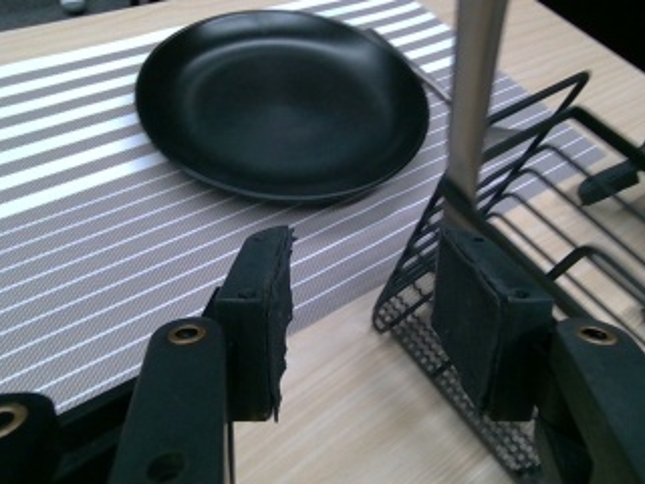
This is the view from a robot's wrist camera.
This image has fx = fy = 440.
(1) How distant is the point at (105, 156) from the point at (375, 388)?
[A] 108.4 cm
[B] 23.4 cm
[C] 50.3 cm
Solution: [B] 23.4 cm
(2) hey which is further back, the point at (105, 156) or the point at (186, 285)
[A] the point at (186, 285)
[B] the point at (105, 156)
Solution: [B] the point at (105, 156)
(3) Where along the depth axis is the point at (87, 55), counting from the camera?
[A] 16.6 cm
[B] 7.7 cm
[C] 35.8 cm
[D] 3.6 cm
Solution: [C] 35.8 cm
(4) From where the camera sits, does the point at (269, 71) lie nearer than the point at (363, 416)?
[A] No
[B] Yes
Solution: [A] No
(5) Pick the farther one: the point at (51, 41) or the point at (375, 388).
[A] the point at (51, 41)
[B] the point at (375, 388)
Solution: [A] the point at (51, 41)
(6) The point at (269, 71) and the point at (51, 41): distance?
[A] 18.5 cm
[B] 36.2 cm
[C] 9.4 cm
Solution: [A] 18.5 cm
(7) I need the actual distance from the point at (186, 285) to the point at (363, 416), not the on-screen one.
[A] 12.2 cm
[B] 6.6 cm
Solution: [A] 12.2 cm
